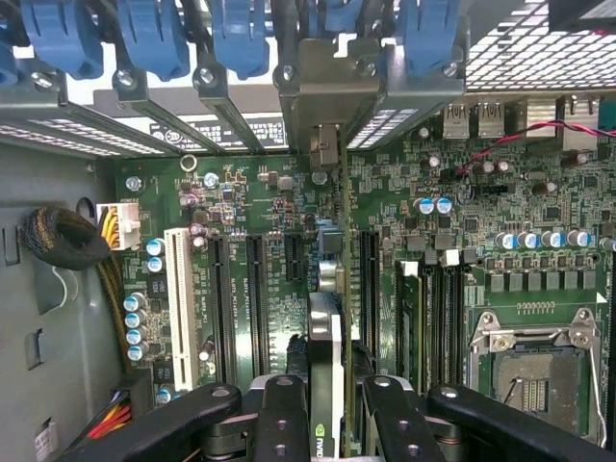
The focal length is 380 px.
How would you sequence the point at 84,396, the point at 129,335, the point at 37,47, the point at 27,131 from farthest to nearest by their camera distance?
the point at 129,335, the point at 84,396, the point at 27,131, the point at 37,47

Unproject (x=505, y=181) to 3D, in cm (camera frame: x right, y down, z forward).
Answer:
(10.9, -3.0, 20.6)

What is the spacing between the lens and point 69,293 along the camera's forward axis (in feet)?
0.555

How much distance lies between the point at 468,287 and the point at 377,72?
0.154 meters

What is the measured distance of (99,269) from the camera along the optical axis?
196 millimetres

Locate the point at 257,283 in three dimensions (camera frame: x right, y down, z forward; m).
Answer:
(-0.027, 0.026, 0.209)

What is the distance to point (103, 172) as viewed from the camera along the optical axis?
198mm

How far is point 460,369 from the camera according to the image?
21.4cm

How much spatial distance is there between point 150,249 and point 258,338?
76mm

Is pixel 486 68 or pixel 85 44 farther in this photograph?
pixel 486 68

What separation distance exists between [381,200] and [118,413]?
17.2 cm

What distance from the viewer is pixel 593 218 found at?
0.688 ft

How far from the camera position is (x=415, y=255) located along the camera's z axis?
208mm

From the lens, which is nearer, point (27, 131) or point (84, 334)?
point (27, 131)

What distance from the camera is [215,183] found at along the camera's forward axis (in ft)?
0.670

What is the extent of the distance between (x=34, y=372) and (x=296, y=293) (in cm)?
12.2

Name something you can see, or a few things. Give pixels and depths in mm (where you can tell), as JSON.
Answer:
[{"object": "blue clips", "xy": [237, 38], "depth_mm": 82}, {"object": "small capacitors", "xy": [442, 205], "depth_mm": 202}, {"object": "motherboard", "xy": [289, 207], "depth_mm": 206}, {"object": "gpu", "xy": [324, 346]}]

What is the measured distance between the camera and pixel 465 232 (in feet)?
0.684
